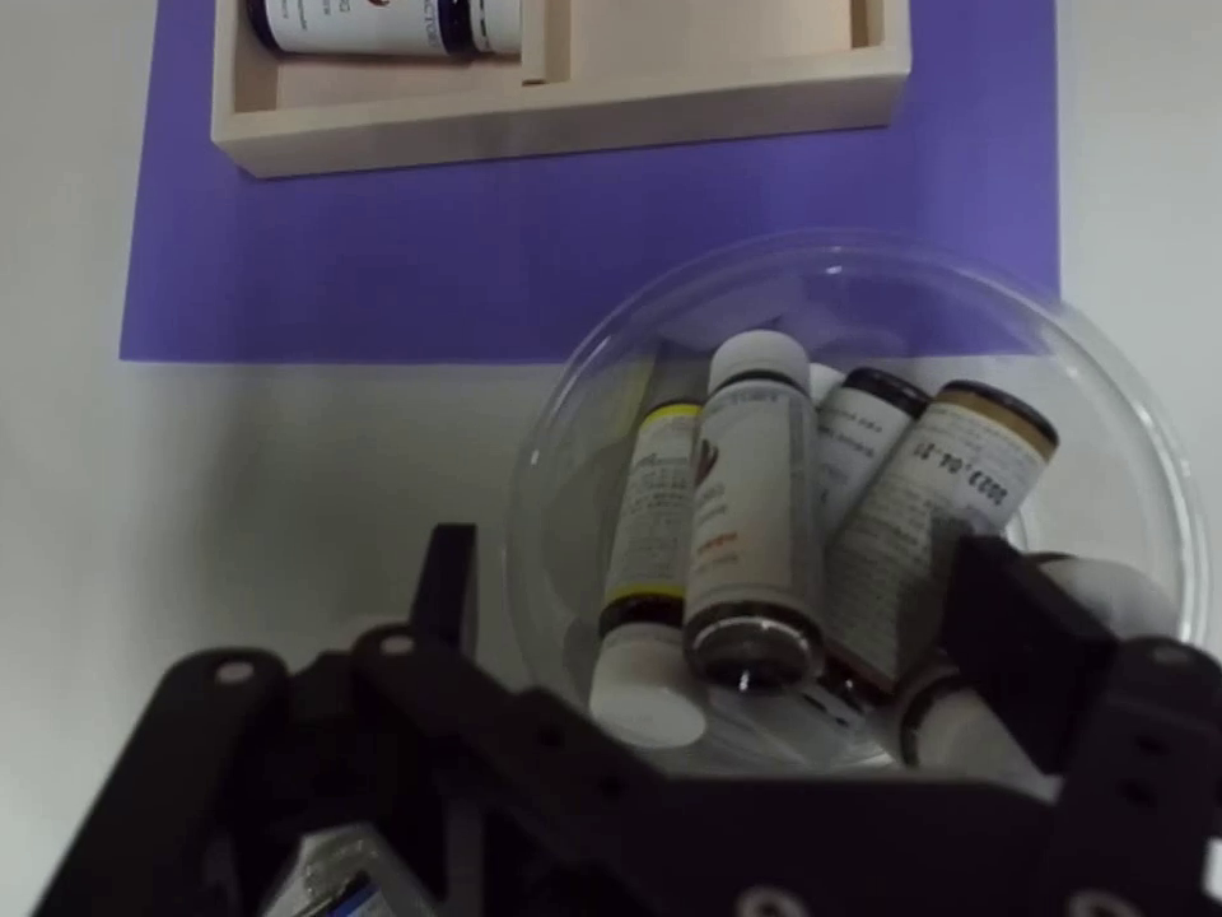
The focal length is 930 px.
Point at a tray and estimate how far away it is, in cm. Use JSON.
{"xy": [553, 126], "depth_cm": 24.5}
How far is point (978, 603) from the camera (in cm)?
15.3
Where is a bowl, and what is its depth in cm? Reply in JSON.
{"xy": [833, 242], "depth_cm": 24.3}
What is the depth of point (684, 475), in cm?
18.8
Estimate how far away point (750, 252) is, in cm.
24.7
